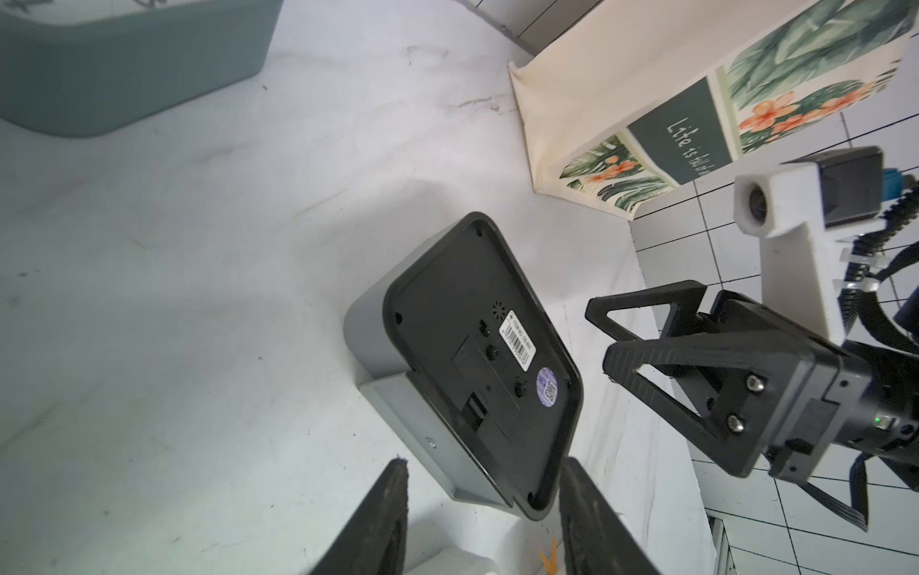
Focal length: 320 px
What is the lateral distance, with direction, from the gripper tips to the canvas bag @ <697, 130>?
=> Lining my fingers up with the canvas bag @ <697, 130> takes a sideways move of 20.4 cm right.
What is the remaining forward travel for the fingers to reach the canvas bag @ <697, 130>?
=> Looking down the gripper's axis, the fingertips are behind the canvas bag @ <697, 130> by 26.4 cm.
